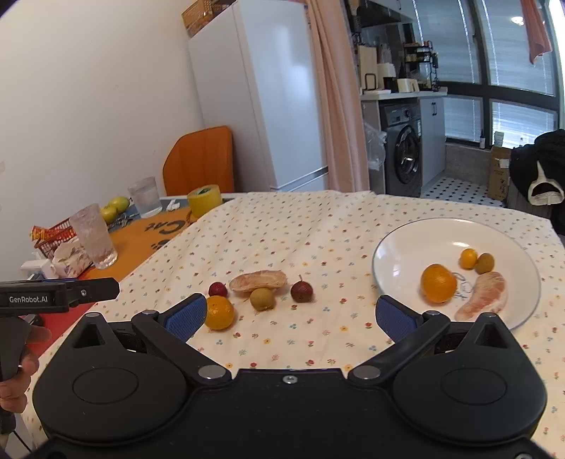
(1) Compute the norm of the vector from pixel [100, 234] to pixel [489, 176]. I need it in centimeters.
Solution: That's roughly 258.2 centimeters.
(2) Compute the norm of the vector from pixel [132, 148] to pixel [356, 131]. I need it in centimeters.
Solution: That's roughly 113.8 centimeters.
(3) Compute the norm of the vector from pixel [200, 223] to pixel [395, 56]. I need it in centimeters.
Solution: That's roughly 273.9 centimeters.
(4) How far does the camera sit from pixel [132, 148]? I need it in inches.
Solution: 43.6 inches.
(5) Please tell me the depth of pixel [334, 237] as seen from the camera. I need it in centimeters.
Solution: Roughly 41.0 centimeters.
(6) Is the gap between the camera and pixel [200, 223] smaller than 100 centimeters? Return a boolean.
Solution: true
